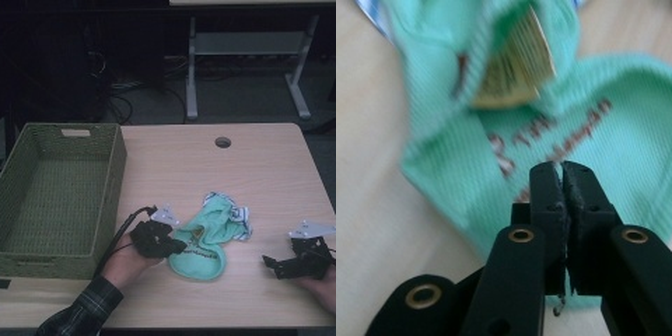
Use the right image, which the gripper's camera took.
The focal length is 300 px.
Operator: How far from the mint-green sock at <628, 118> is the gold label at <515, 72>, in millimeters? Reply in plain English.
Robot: Measured in 3D, the distance from the gold label at <515, 72> to the mint-green sock at <628, 118> is 69 mm.
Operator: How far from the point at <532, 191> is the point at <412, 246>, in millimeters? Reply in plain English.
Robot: Measured in 3D, the distance from the point at <412, 246> to the point at <532, 191> is 71 mm.
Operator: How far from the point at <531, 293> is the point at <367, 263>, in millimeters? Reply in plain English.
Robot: Measured in 3D, the distance from the point at <367, 263> to the point at <531, 293> is 99 mm.
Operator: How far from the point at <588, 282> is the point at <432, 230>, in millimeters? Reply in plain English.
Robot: Measured in 3D, the distance from the point at <432, 230> to the point at <588, 282> is 79 mm.
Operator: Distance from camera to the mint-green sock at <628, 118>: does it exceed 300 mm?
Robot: No
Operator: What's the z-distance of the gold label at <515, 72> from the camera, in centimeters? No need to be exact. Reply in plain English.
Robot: The range from the camera to the gold label at <515, 72> is 13 cm.
